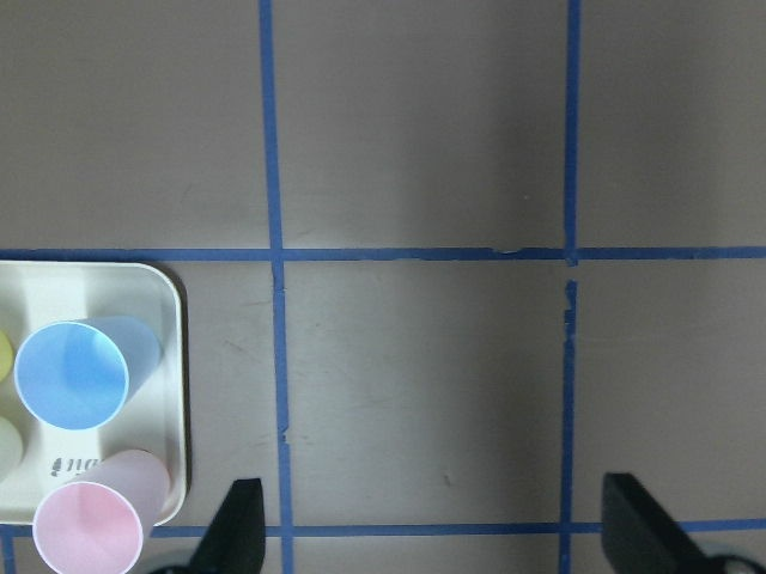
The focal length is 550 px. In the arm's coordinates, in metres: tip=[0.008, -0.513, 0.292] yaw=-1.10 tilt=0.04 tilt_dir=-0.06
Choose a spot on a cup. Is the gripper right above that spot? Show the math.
Cup: pixel (78, 370)
Spot straight below the gripper: (396, 330)
Gap right in the image ≈ -0.247 m
Gap up in the image ≈ -0.019 m
Image right, in the arm's axes = (cos(yaw), sin(yaw)) = (cos(-1.10), sin(-1.10)) = (0.454, -0.891)
Image up, in the arm's axes = (-sin(yaw), cos(yaw)) = (0.891, 0.454)
Move = gap right × image right + gap up × image up = -0.247 × (0.454, -0.891) + (-0.019) × (0.891, 0.454) = (-0.129, 0.211) m
Goal = tip + move = (0.008, -0.513) + (-0.129, 0.211) = (-0.121, -0.302) m
Distance to move = √((-0.129)² + 0.211²) = 0.247 m
Lined up (within 0.02 m)? 0.247 ≥ 0.02, so no
